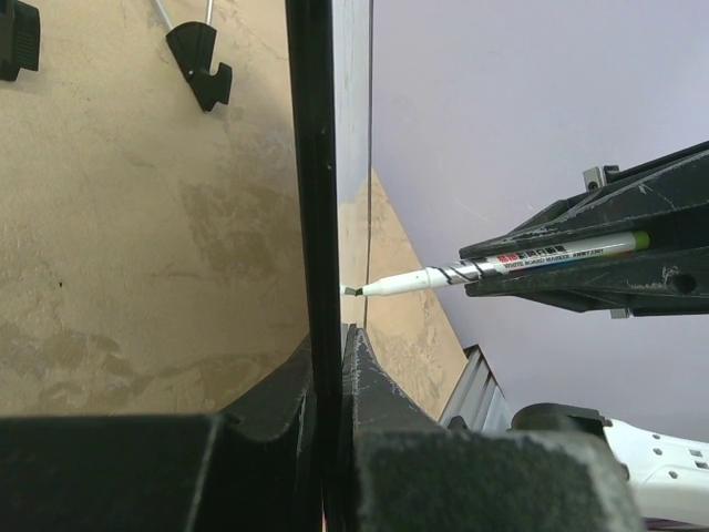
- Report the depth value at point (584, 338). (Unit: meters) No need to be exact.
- The depth is 0.61 m.
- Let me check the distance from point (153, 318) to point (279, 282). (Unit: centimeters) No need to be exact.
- approx 12 cm
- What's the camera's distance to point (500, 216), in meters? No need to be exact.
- Around 0.63 m.
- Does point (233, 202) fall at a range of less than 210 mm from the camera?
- nope
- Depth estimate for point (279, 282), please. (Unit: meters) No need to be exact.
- It's 0.35 m away.
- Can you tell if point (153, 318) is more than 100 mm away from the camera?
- yep
